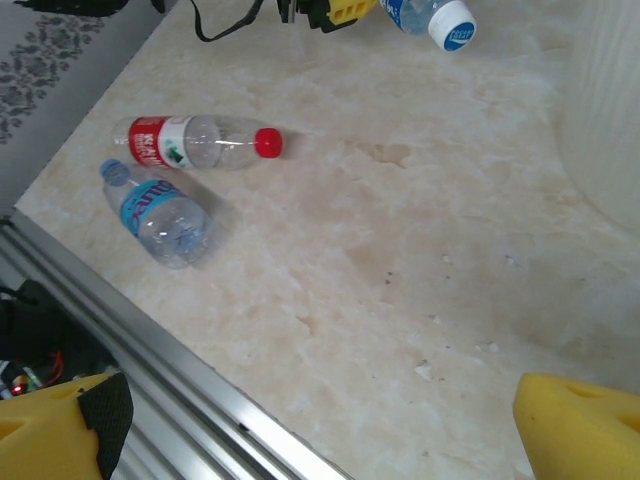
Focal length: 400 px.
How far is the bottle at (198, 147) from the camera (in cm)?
44.5
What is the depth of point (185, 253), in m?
0.41
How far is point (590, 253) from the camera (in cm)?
30.8
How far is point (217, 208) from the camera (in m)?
0.46
